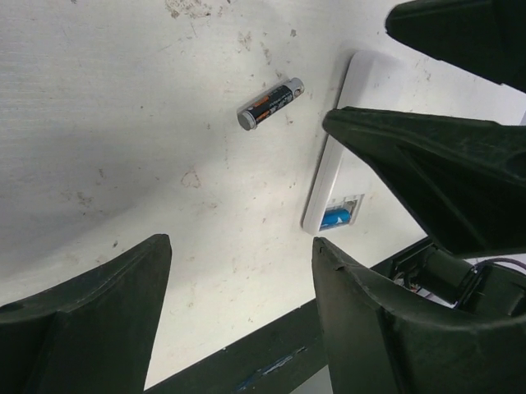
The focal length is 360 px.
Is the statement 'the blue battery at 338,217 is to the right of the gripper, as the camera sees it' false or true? True.
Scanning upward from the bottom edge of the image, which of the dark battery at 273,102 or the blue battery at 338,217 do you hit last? The dark battery.
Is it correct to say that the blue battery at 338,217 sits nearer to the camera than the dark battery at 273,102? No.
